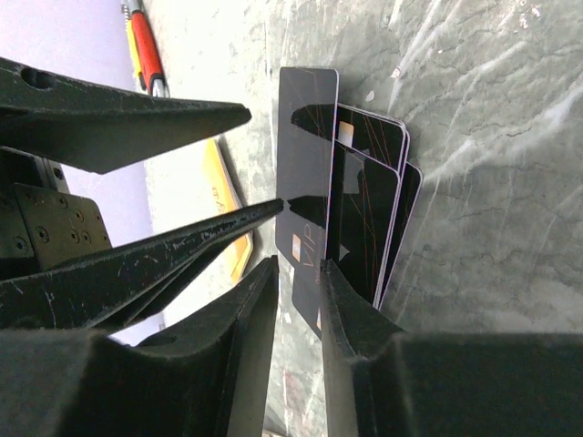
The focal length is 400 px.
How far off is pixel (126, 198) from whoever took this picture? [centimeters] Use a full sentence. The distance from the camera to pixel (126, 198) is 67.7 cm.
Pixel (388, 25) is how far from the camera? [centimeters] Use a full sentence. Pixel (388, 25) is at a depth of 11.6 cm.
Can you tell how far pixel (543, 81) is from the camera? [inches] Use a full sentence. Seen from the camera, pixel (543, 81) lies at a depth of 3.1 in.
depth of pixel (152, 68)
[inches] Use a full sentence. Pixel (152, 68) lies at roughly 16.2 in from the camera.
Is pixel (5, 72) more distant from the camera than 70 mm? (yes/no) yes
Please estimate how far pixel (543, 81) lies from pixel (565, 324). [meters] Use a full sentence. Pixel (543, 81) and pixel (565, 324) are 0.052 m apart.
